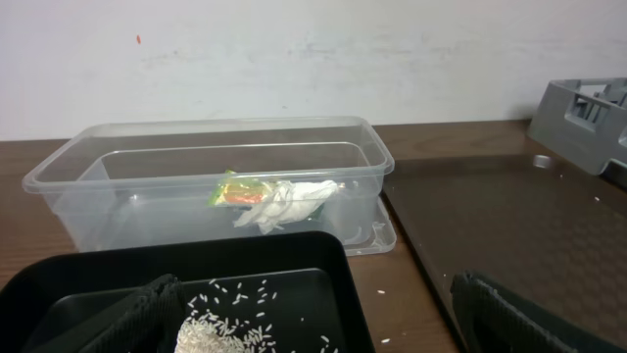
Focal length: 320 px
**Question:** my fingertips and the brown serving tray seen at x=514, y=219, less than 0.84 m apart?
**Answer:** yes

**Question:** my fingertips and the black tray seen at x=64, y=288, less than 0.1 m apart?
**Answer:** no

